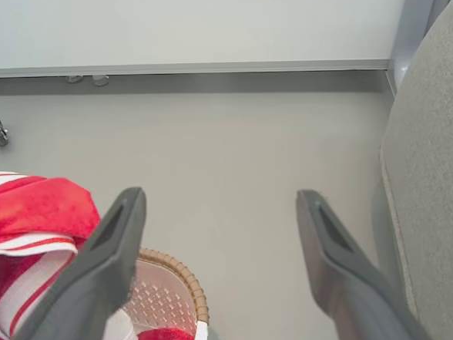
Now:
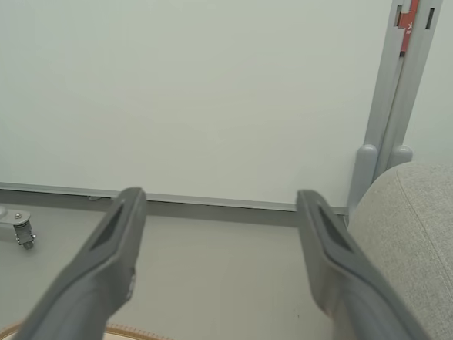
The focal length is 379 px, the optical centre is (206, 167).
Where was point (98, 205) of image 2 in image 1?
[80, 88]
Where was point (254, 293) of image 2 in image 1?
[273, 175]
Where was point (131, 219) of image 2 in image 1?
on the gripper
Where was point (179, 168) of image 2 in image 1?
[167, 26]
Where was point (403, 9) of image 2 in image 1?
out of view
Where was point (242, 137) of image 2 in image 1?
out of view
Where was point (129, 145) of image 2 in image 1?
[97, 1]
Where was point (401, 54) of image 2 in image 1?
out of view
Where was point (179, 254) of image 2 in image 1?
[180, 136]
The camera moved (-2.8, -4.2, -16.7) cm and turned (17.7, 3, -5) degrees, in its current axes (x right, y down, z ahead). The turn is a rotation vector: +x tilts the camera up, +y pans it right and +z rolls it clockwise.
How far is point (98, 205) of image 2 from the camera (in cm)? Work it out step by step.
In image 1: (80, 88)
Lens distortion: small
Corrected for the turn = (80, 88) rotated by (-17.7, -3, 5) degrees = (63, 194)
Disparity in x = 63 - 98 = -35 px
Pixels from centre = 63 - 206 = -143 px
Depth = (focal length × move right - pixels from centre × move ahead) / disparity = (379 × (-2.8) - (-143) × (-16.7)) / (-35) = (-1061.2 - 2388.1) / (-35) = -3449.3 / (-35) = 98.6 cm
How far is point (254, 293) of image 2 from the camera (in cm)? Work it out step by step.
In image 1: (273, 175)
Lens distortion: small
Corrected for the turn = (273, 175) rotated by (-17.7, -3, 5) degrees = (250, 302)
Disparity in y = 302 - 293 = 9 px, too small to triangulate
Estimated depth ≈ 73.2 cm
